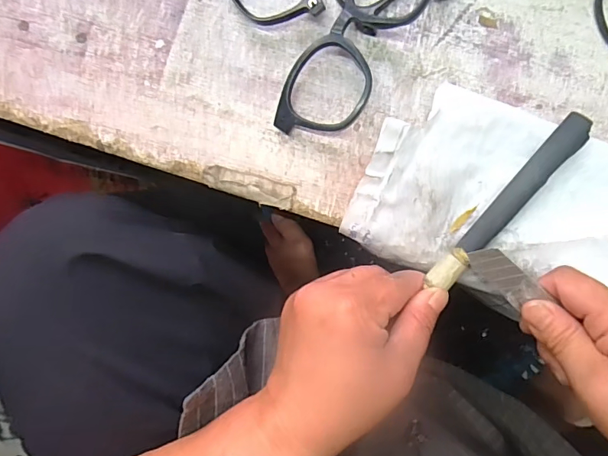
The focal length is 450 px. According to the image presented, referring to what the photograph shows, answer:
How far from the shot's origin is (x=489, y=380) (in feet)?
1.34

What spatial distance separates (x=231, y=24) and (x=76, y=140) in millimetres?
120

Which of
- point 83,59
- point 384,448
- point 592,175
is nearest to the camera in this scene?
point 592,175

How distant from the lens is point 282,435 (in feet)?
0.74

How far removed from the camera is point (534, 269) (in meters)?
0.26

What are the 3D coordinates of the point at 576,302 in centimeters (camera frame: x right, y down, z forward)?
(13.9, 3.7, 21.9)

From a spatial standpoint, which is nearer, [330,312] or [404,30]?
[330,312]

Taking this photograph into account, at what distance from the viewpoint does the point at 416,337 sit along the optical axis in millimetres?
237

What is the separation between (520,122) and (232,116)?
0.566 ft

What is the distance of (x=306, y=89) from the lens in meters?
0.27

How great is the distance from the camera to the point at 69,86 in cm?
28.2

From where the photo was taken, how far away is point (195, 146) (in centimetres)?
27.7

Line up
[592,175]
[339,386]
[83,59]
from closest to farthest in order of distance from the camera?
[339,386], [592,175], [83,59]

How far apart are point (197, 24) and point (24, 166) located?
0.51 m

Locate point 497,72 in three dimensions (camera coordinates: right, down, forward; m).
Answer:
(0.119, -0.096, 0.256)

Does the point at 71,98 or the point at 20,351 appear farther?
the point at 71,98

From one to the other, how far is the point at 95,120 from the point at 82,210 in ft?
0.19

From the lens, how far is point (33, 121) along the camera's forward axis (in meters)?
0.29

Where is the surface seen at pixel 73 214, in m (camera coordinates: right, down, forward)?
(-0.129, -0.009, 0.265)

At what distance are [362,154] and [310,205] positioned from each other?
4.5 cm

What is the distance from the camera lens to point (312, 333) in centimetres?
22.8

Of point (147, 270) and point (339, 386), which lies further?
point (147, 270)

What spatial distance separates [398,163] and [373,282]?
2.77 inches
